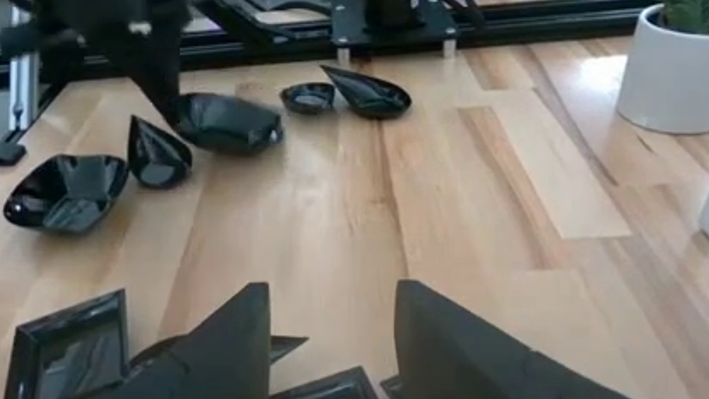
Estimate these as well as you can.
For the quickest grab of the potted plant, should the gripper parked at the right or left edge of the picture be used?
(A) right
(B) left
=> A
Is the potted plant inside a full-height crop that spans from the image's left edge to the gripper?
(A) yes
(B) no
=> B
